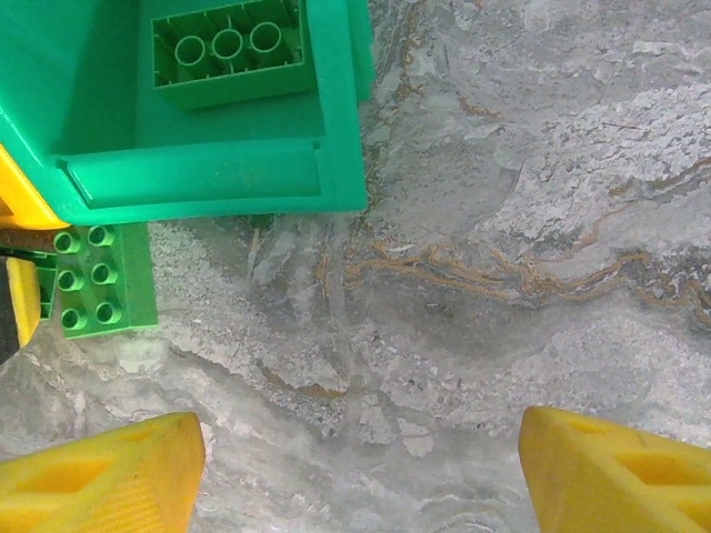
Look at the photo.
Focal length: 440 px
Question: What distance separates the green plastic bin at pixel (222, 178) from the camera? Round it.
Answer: Roughly 15 centimetres.

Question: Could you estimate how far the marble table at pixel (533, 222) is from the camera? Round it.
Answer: Its depth is about 17 centimetres.

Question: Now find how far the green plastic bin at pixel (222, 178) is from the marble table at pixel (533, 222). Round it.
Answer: It's about 12 centimetres.

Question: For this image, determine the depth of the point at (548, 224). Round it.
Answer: It's about 17 centimetres away.

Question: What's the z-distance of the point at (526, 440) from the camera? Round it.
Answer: Around 9 centimetres.

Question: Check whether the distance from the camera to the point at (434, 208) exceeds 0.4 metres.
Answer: No.

